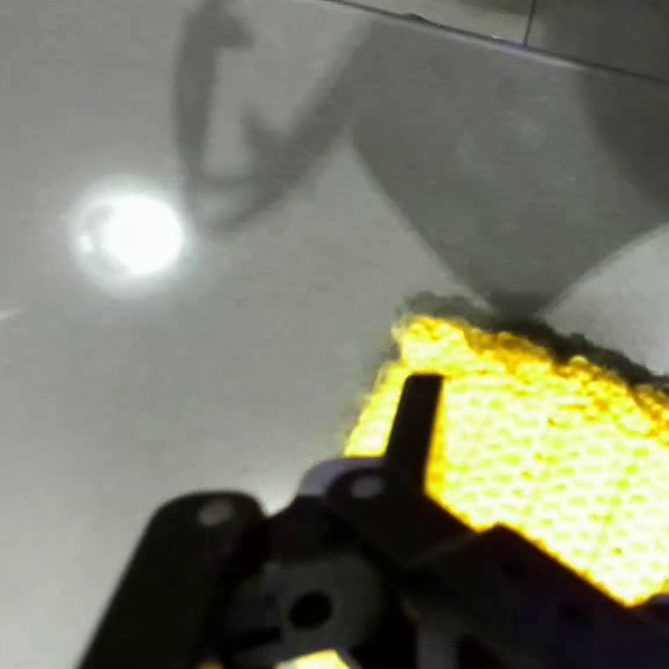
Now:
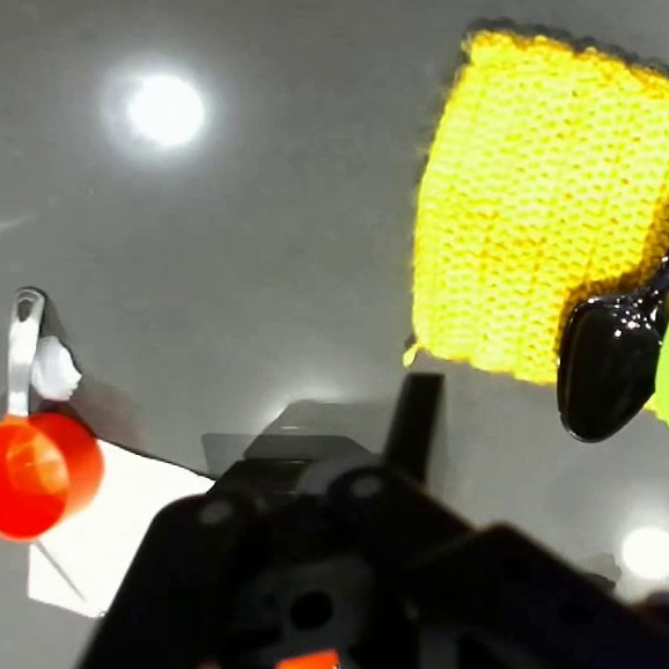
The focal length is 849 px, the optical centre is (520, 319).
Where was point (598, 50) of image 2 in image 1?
[590, 361]
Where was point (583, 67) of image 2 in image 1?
[566, 388]
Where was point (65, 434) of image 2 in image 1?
out of view
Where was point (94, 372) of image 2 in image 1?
out of view
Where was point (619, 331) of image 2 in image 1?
out of view
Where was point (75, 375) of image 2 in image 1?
out of view
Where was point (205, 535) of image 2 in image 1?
on the gripper
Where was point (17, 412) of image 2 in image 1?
out of view
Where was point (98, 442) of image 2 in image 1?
out of view
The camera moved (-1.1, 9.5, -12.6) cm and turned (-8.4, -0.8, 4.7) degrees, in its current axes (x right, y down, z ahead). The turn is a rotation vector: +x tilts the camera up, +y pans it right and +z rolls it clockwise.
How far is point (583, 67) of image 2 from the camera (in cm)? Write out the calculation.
Match in image 1: (566, 388)
Lens distortion: small
Without the rotation = (566, 388) rotated by (8.4, 0.8, -4.7) degrees = (578, 259)
Shift in y = 259 - 67 = 192 px
Pixels from centre = 259 - 319 = -60 px
Depth = (focal length * move down - pixels from centre * move ahead) / shift = (849 * 9.5 - (-60) * (-12.6)) / 192 = (8065.5 - 756) / 192 = 7309.5 / 192 = 38.1 cm
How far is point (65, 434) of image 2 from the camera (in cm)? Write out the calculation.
Match in image 1: out of view, so can't triangulate
Depth by eye ≈ 52.7 cm
